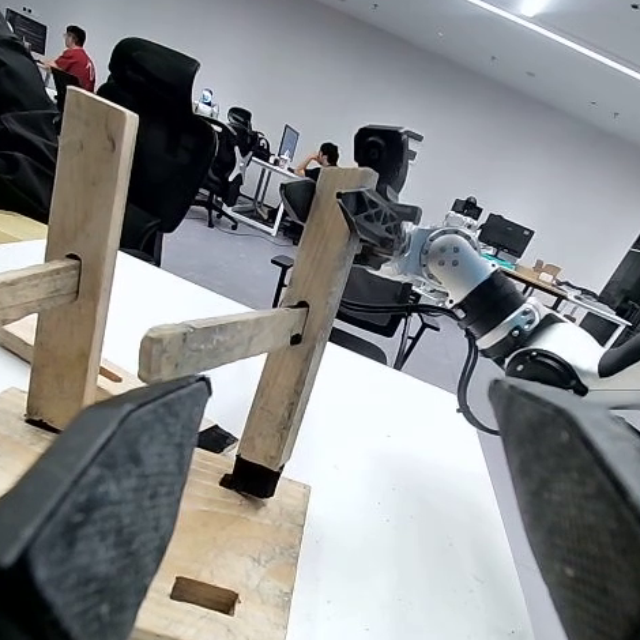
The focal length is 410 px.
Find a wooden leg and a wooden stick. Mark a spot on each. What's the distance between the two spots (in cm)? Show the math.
Wooden leg: pixel (330, 243), depth: about 25.9 cm
Wooden stick: pixel (97, 140), depth: about 23.0 cm
Offset in the image plane: about 13.8 cm
Depth offset = 25.9 - 23.0 = 2.9 cm
Total distance = sqrt(offset in the image plane^2 + depth offset^2) = sqrt(13.8^2 + 2.9^2) = 14.1 cm
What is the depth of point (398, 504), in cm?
39.3
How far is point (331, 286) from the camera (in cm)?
26.5
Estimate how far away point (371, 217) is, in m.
0.26
